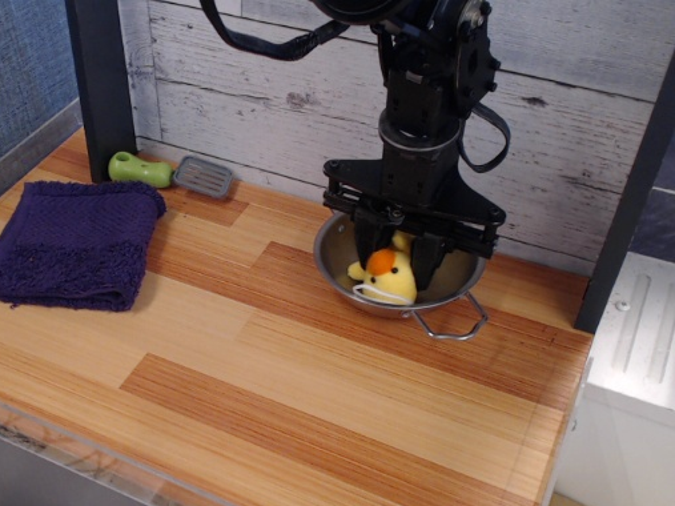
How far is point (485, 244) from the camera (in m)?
0.438
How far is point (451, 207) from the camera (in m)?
0.432
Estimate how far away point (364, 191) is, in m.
0.448
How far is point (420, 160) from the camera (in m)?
0.410
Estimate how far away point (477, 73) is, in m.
0.376
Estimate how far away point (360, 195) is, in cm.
46.8
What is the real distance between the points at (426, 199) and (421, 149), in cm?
3.8
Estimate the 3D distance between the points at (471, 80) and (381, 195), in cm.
8.5
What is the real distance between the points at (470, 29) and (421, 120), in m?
0.054
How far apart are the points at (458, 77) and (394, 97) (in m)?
0.038
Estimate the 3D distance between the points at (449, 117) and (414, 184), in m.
0.040
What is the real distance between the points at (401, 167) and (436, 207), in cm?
3.1
